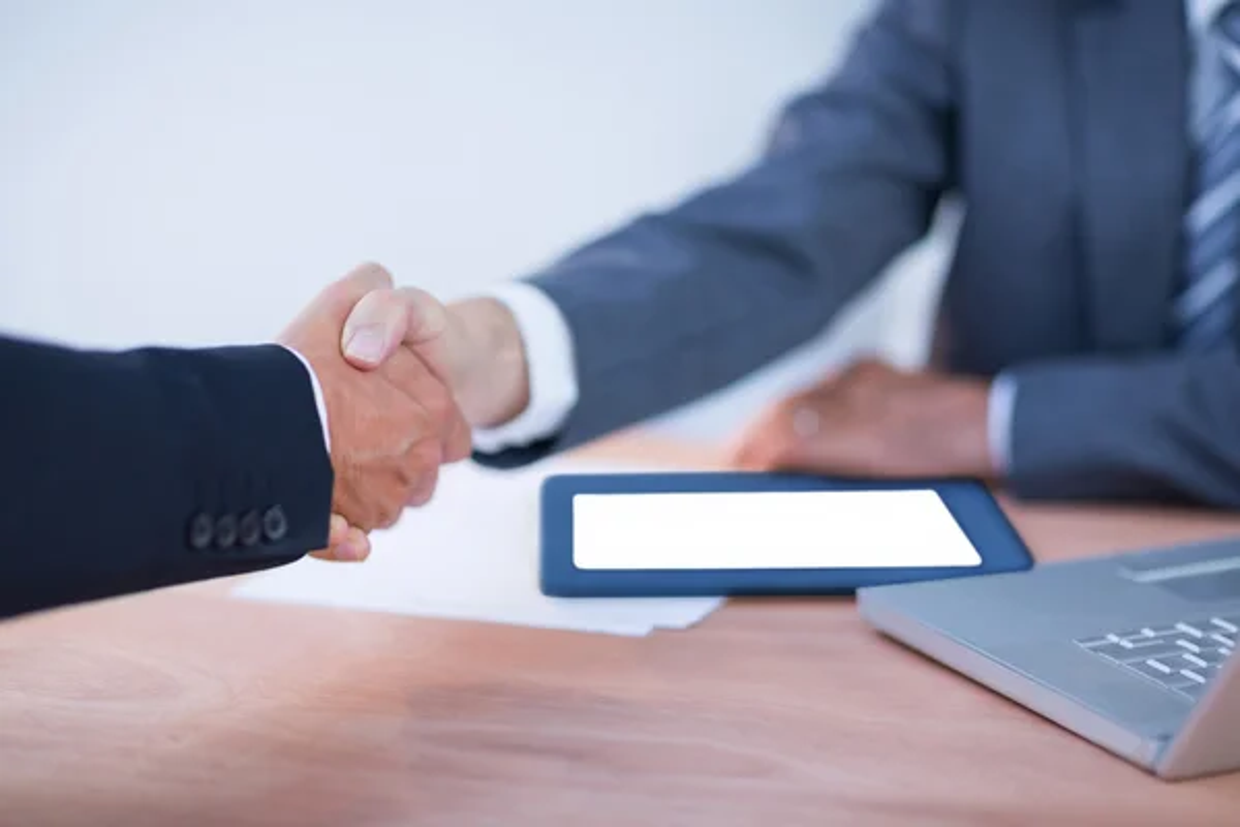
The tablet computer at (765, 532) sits 99 centimeters from the camera.
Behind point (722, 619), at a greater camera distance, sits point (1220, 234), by 37 centimeters.
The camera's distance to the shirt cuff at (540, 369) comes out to 108 centimeters.
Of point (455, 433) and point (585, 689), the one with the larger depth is point (455, 433).
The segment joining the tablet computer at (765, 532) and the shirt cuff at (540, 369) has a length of 16 centimeters.
